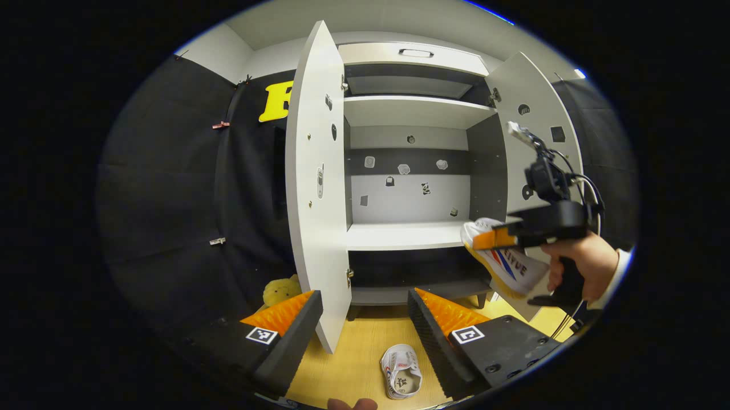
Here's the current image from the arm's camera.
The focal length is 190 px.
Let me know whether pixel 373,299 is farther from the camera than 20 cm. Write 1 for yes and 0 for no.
1
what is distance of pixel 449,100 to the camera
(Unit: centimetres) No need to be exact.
41 cm
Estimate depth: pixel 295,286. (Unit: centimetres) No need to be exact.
61 cm
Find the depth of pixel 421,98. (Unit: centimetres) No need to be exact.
42 cm
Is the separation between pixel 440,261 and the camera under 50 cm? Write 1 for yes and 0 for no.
0
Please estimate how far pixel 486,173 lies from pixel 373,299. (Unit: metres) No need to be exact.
0.59 m
